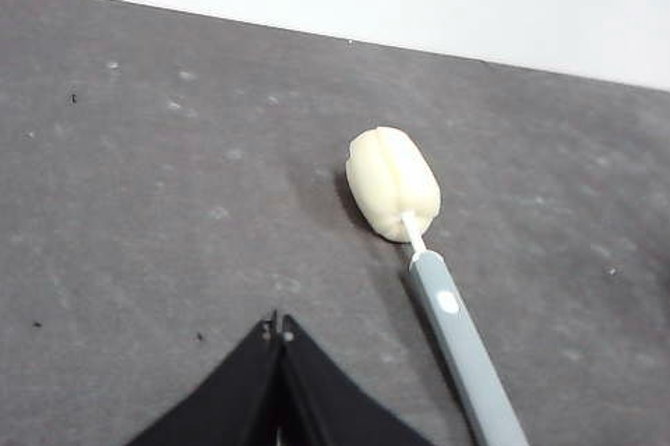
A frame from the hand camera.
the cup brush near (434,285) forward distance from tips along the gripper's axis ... 189 mm
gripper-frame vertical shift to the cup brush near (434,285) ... 86 mm down
